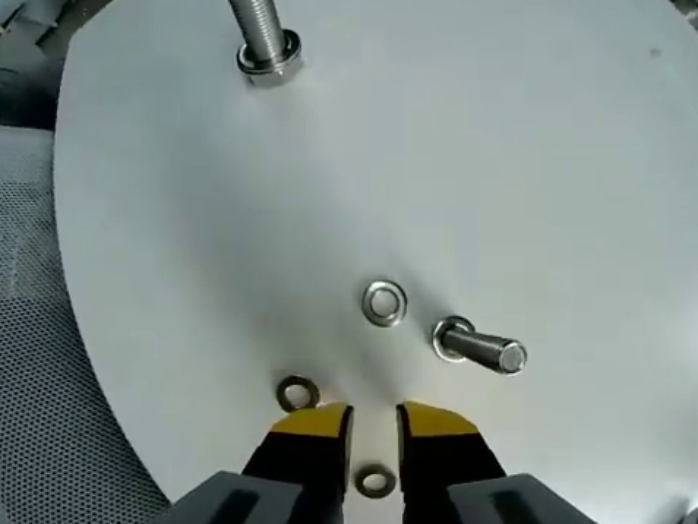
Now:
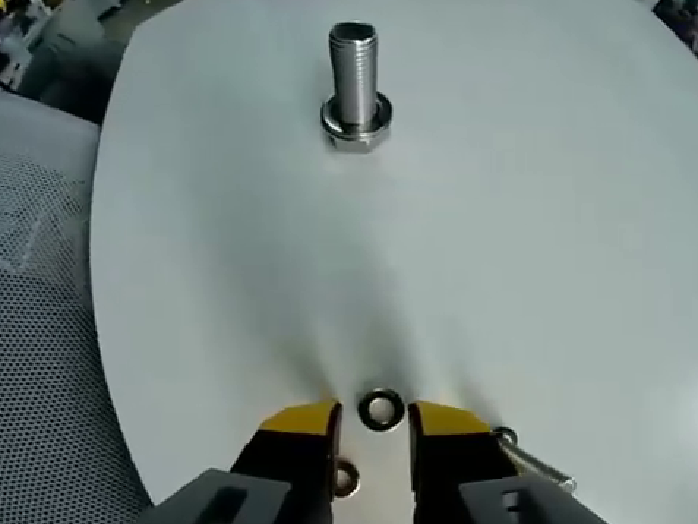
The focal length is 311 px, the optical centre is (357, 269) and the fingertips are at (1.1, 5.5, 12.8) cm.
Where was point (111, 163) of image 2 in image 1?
[68, 162]
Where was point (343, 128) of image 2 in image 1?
[256, 64]
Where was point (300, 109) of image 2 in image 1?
[222, 62]
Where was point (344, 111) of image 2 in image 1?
[256, 51]
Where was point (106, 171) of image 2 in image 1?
[64, 171]
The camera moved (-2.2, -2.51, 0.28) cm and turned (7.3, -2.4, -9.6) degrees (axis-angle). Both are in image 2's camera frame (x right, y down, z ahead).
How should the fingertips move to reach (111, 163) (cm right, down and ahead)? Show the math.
Match in image 1: (68, 162)
Lens distortion: too large to triangulate
Estimated depth ≈ 16.4 cm
Right of the camera ≈ -18.0 cm
Down from the camera ≈ -7.8 cm
From the fingertips = (right, down, depth) - fingertips = (-18.0, -7.8, 16.4) - (1.1, 5.5, 12.8) = (-19.1, -13.3, 3.6) cm
Between the fingers? no
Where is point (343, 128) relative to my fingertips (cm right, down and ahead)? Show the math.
Match in image 1: (256, 64)
Lens distortion: too large to triangulate
Estimated depth ≈ 14.1 cm
Right of the camera ≈ -0.7 cm
Down from the camera ≈ -6.9 cm
From the fingertips = (right, down, depth) - fingertips = (-0.7, -6.9, 14.1) - (1.1, 5.5, 12.8) = (-1.8, -12.4, 1.3) cm
Between the fingers? no
